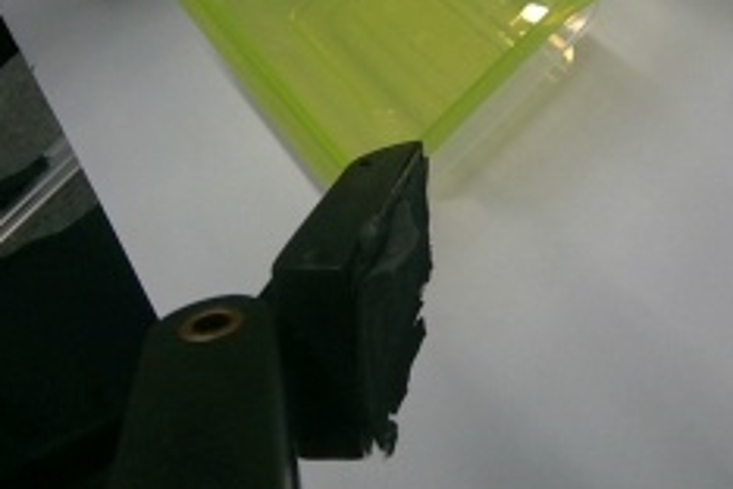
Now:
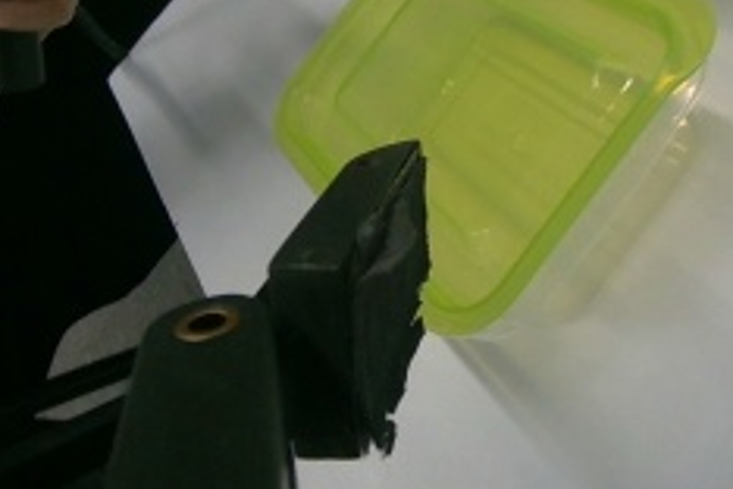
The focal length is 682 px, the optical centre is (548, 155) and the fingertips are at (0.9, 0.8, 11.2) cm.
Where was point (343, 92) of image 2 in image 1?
out of view
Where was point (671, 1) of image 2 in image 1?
out of view
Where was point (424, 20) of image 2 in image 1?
out of view
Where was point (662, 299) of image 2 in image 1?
[534, 190]
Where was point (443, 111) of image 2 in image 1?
out of view
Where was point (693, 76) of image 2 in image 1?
[586, 9]
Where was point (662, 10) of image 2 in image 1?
out of view
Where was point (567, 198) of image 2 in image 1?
[462, 98]
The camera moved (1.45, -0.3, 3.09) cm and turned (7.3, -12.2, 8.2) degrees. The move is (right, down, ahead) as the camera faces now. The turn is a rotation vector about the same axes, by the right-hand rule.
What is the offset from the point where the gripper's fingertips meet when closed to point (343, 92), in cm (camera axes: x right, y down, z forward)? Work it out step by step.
Match in image 1: out of view, so can't triangulate
Depth ~ 25.8 cm
Right of the camera = (x - centre x) * depth / focal length = (343 - 548) * 25.8 / 682 = -7.8 cm
Down from the camera = (y - centre y) * depth / focal length = (92 - 155) * 25.8 / 682 = -2.4 cm
From the fingertips = (right, down, depth) - fingertips = (-7.8, -2.4, 25.8) - (0.9, 0.8, 11.2) = (-8.7, -3.2, 14.6) cm
If I closed now, would that point be between the fingertips? no
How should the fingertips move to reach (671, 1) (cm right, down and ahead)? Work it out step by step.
Match in image 1: out of view, so can't triangulate
Depth ~ 18.0 cm
Right of the camera = (x - centre x) * depth / focal length = (671 - 548) * 18.0 / 682 = 3.2 cm
Down from the camera = (y - centre y) * depth / focal length = (1 - 155) * 18.0 / 682 = -4.1 cm
From the fingertips = (right, down, depth) - fingertips = (3.2, -4.1, 18.0) - (0.9, 0.8, 11.2) = (2.3, -4.9, 6.8) cm
If I closed now, would that point be between the fingertips? no
